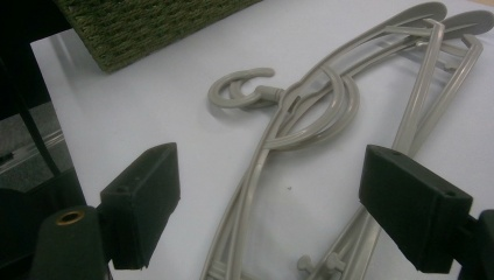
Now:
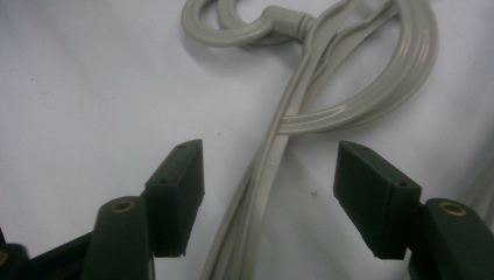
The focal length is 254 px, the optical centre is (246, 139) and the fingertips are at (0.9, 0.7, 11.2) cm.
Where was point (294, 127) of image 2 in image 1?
[273, 144]
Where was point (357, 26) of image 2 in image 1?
[311, 93]
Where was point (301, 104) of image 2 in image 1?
[277, 133]
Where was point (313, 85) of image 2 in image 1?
[286, 126]
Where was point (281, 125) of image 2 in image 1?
[264, 144]
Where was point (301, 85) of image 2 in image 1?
[276, 123]
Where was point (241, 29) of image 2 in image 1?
[243, 98]
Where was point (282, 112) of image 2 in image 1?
[265, 137]
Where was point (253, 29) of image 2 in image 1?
[250, 98]
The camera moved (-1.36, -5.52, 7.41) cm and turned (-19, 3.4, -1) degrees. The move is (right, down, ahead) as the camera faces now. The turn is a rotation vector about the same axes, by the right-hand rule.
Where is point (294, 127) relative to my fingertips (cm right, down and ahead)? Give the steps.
Same point in image 1: (273, 144)
Lens distortion: small
With the camera's turn undone = (273, 144) rotated by (19, -3.4, 1) degrees = (259, 58)
Disparity in y = 58 - 127 = -69 px
Pixels from centre = 58 - 139 = -81 px
Depth = (focal length · move down - pixels from centre · move ahead) / disparity = (254 · (-5.52) - (-81) · 7.41) / (-69) = (-1402.08 - (-600.21)) / (-69) = -801.87 / (-69) = 11.6 cm
Right of the camera = (x - centre x) · depth / focal length = (294 - 246) · 11.6 / 254 = 2.2 cm
Down from the camera = (y - centre y) · depth / focal length = (127 - 139) · 11.6 / 254 = -0.5 cm
Offset = (right, down, depth) - fingertips = (2.2, -0.5, 11.6) - (0.9, 0.7, 11.2) = (1.3, -1.2, 0.4) cm
If I closed now, would that point be between the fingertips? maybe
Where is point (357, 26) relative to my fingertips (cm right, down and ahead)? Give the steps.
Same point in image 1: (311, 93)
Lens distortion: small
With the camera's turn undone = (311, 93) rotated by (19, -3.4, 1) degrees = (304, -1)
Disparity in x = 304 - 357 = -53 px
Pixels from centre = 304 - 246 = 58 px
Depth = (focal length · move right - pixels from centre · move ahead) / disparity = (254 · (-1.36) - 58 · 7.41) / (-53) = (-345.44 - 429.78) / (-53) = -775.22 / (-53) = 14.6 cm
Right of the camera = (x - centre x) · depth / focal length = (357 - 246) · 14.6 / 254 = 6.4 cm
Down from the camera = (y - centre y) · depth / focal length = (26 - 139) · 14.6 / 254 = -6.5 cm
Offset = (right, down, depth) - fingertips = (6.4, -6.5, 14.6) - (0.9, 0.7, 11.2) = (5.5, -7.2, 3.4) cm
If I closed now, would that point be between the fingertips? no
